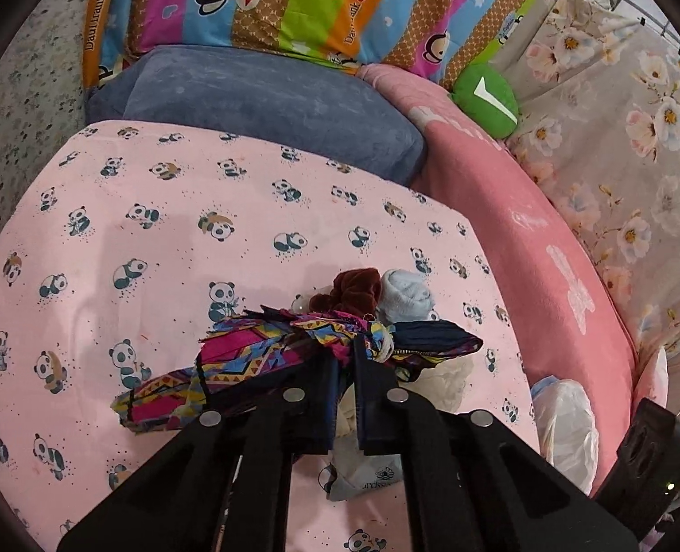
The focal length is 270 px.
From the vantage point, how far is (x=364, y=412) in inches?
2.91

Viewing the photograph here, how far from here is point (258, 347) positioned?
12.1 centimetres

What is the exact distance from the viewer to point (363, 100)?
2.063ft

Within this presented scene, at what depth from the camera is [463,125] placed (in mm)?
741

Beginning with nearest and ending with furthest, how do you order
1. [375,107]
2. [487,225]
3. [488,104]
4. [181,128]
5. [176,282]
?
[176,282], [181,128], [487,225], [375,107], [488,104]

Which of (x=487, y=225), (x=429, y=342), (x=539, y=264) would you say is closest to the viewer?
(x=429, y=342)

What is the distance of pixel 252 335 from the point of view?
0.410 ft

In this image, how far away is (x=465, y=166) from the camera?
1.851 ft

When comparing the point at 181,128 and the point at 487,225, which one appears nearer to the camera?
the point at 181,128

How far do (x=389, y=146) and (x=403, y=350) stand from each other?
58.6 cm

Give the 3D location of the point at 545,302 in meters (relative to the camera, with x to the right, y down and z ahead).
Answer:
(0.411, 0.055, 0.431)

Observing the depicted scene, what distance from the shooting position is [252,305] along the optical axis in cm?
20.6

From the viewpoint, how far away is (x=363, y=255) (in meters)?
0.28

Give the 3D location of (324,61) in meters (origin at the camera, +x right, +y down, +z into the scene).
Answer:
(-0.054, -0.698, 0.688)

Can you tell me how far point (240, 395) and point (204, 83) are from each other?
503 mm

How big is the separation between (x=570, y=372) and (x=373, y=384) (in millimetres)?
561

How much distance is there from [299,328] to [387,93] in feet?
2.81

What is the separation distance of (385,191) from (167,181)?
0.945 feet

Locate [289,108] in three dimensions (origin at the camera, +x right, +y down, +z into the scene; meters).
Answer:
(-0.095, -0.312, 0.436)

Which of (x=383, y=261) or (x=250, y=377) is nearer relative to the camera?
(x=250, y=377)

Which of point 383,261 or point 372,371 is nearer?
point 372,371

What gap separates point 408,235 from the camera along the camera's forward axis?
13.42 inches

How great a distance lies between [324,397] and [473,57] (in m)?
1.34
